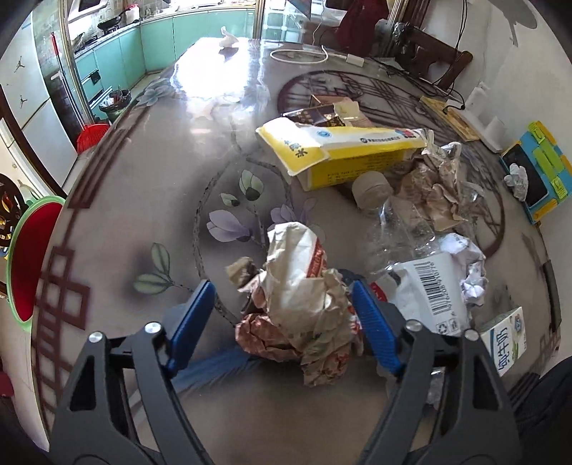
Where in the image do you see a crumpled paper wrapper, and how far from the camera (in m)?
(304,304), 0.088 m

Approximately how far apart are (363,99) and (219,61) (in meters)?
0.286

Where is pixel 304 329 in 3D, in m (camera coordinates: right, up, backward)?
(0.009, -0.046, -0.088)

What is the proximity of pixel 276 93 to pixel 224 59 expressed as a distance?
19.3cm

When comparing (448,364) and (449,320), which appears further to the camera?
(449,320)

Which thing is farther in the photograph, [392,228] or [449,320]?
[392,228]

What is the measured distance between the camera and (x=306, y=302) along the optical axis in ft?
0.290

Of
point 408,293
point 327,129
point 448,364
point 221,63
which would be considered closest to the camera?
point 448,364

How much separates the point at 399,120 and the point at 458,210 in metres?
0.224

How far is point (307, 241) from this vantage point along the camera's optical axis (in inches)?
4.06

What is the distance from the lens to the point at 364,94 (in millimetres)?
320

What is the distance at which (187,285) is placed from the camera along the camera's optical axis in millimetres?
134

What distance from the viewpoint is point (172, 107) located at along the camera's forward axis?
0.236 meters

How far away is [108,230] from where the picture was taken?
0.143 meters

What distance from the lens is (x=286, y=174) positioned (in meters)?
0.193

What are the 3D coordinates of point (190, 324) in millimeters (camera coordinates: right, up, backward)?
(-38, -41, -77)

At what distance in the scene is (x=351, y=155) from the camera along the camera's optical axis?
0.142 meters

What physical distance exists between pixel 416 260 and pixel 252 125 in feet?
0.683
